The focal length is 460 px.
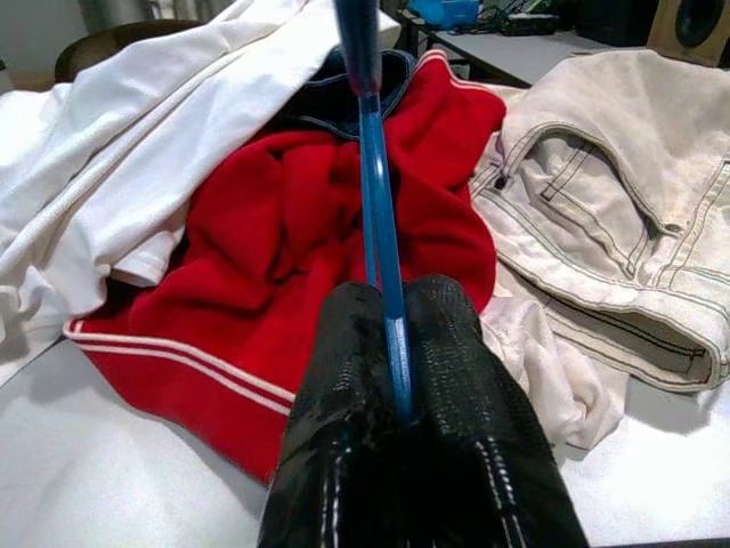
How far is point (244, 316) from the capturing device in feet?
0.804

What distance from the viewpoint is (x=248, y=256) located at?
247mm

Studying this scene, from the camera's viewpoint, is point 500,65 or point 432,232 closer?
point 432,232

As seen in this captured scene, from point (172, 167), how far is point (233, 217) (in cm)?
4.5

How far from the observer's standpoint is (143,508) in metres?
0.180

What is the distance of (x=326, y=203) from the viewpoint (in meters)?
0.250

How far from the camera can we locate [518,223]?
283mm

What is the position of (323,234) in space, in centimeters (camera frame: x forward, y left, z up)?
(25.1, 2.3, 1.9)

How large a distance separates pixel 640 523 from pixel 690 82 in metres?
0.321

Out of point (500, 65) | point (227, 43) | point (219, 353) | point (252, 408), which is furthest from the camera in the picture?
point (500, 65)

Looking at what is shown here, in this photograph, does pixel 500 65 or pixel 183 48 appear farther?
pixel 500 65

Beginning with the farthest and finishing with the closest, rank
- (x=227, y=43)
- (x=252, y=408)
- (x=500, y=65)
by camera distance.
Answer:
1. (x=500, y=65)
2. (x=227, y=43)
3. (x=252, y=408)

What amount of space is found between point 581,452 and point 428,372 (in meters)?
0.164

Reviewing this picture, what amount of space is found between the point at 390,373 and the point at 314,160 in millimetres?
206

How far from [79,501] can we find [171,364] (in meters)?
0.061

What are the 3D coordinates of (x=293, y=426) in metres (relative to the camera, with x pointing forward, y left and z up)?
(0.062, 0.010, -0.021)

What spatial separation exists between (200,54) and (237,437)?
22.1 centimetres

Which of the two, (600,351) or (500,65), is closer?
(600,351)

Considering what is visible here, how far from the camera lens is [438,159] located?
0.263 m

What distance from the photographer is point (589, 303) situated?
0.238 meters

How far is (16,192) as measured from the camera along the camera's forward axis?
0.238 m

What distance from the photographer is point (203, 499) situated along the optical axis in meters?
0.182

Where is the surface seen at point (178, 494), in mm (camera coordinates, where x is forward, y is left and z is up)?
(185, 75, -90)
